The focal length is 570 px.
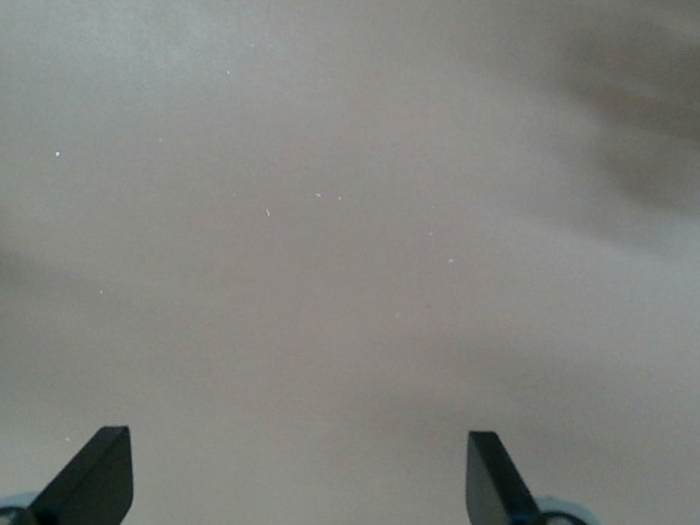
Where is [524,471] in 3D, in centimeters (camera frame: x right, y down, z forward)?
(19.0, 22.7, 63.5)

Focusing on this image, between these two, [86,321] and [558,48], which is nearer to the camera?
[558,48]

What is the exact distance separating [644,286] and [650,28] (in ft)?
0.841

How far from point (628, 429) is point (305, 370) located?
0.354m

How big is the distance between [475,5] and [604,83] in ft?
0.486

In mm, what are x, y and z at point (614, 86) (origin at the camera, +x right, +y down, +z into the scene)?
(260, -173, 555)

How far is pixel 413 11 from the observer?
54.0 centimetres

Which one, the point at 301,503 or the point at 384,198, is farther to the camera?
the point at 301,503

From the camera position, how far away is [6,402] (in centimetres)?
61.5

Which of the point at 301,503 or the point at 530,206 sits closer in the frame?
the point at 530,206

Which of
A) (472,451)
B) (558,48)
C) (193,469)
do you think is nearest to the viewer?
(472,451)

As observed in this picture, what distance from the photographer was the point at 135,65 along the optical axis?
0.547 meters

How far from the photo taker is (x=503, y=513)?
117 mm

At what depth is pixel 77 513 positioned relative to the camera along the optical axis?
0.121 meters

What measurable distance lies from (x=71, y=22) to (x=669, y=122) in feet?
1.952

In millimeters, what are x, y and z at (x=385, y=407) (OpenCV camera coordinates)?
(38, 154, 619)

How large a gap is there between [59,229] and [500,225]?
45.0 centimetres

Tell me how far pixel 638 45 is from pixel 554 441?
0.417m

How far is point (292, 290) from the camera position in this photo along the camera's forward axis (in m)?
0.593

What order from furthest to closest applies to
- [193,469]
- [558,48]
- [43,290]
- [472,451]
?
1. [193,469]
2. [43,290]
3. [558,48]
4. [472,451]

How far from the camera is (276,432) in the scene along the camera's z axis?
2.047 ft

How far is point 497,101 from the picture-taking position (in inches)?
21.93

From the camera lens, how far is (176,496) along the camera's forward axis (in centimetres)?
63.8
